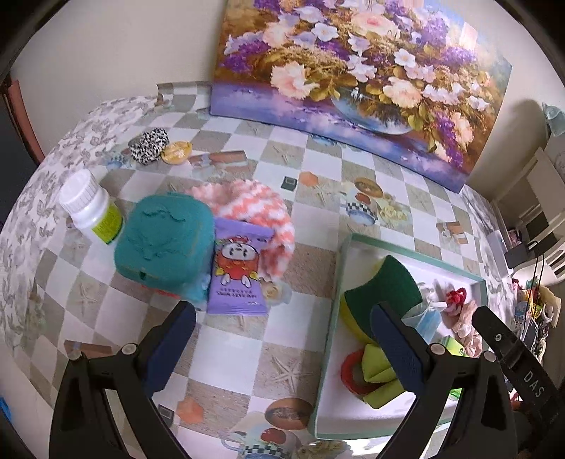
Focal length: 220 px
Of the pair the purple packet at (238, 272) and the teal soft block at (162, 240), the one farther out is the purple packet.
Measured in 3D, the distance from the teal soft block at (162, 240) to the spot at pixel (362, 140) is 38.2 cm.
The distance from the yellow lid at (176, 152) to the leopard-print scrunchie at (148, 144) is 4.9 cm.
